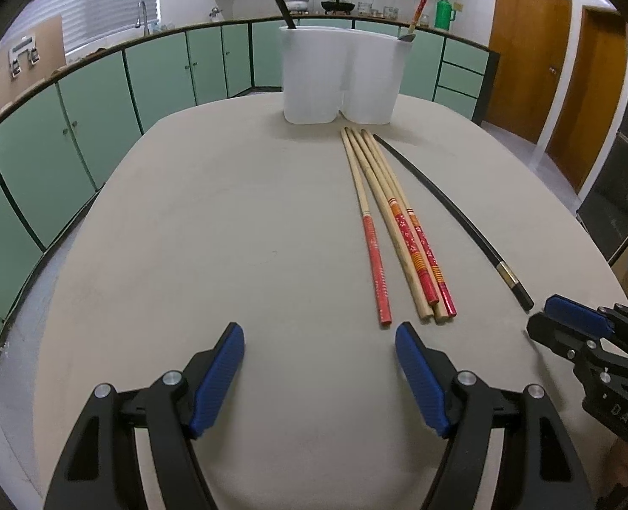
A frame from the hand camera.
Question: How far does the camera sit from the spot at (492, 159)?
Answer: 10.4 in.

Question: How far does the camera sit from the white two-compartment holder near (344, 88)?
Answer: 10.3 in.

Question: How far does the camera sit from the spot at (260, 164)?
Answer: 8.8 in.

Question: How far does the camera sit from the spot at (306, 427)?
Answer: 3.7 in.

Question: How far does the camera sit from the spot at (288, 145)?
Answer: 9.7 in.

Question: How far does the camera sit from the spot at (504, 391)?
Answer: 2.5 in.

